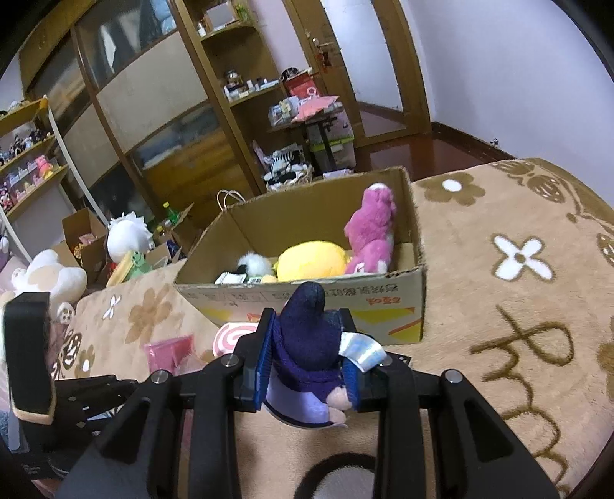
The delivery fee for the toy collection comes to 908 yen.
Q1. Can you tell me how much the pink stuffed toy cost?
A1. I can't tell what the pink stuffed toy cost just from looking at it.

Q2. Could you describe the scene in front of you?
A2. I see a bedroom where an open cardboard box holding stuffed toys sits on a beige patterned blanket. My gripper is in the foreground with a dark, purplish plush item between its fingers. Behind the box are a large wardrobe, cluttered shelves and a wooden door.

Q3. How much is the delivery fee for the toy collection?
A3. The delivery fee for the toy collection is 908 yen.

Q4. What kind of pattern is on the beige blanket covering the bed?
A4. Flowers and curly lettering

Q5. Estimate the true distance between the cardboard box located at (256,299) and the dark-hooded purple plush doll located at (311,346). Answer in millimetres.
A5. Looks like 111mm.

